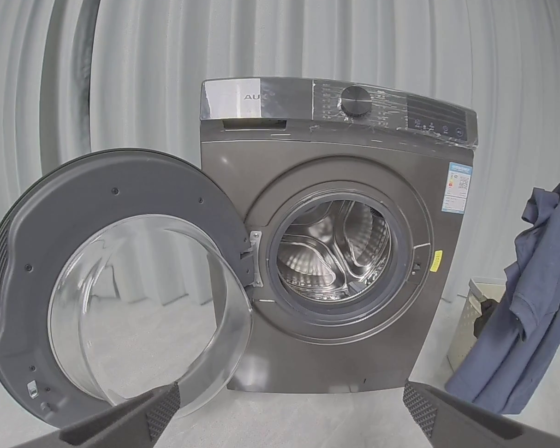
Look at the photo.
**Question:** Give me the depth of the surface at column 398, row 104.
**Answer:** 42.8 centimetres

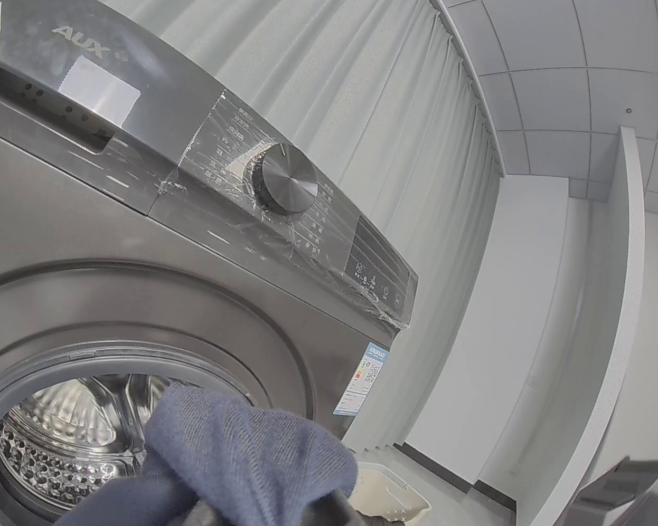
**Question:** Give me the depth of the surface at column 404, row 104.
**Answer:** 130.5 centimetres

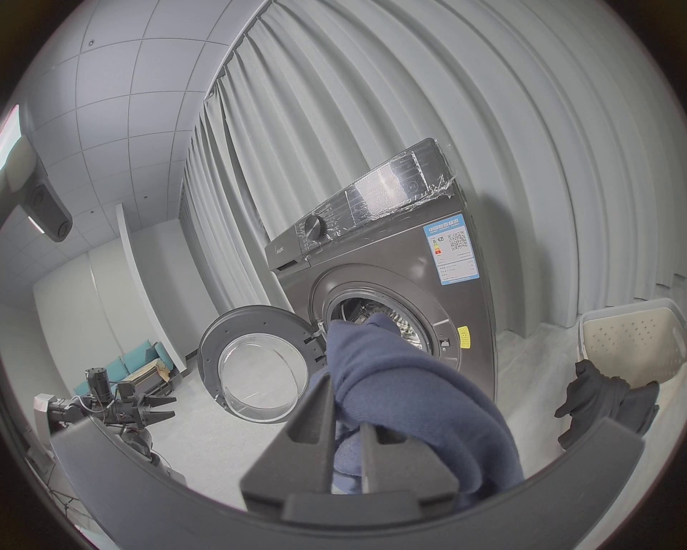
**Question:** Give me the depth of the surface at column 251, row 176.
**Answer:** 126.5 centimetres

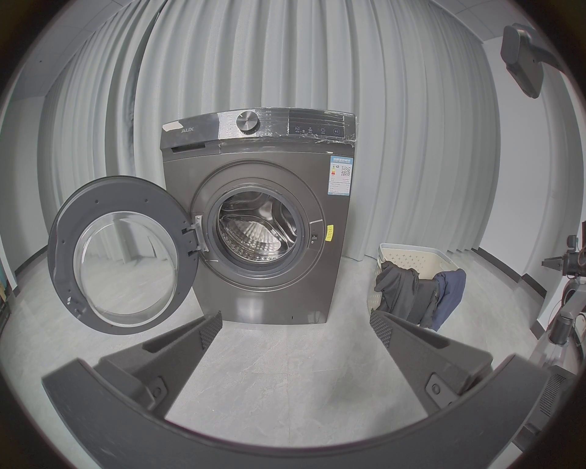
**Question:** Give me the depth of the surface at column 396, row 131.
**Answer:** 83.2 centimetres

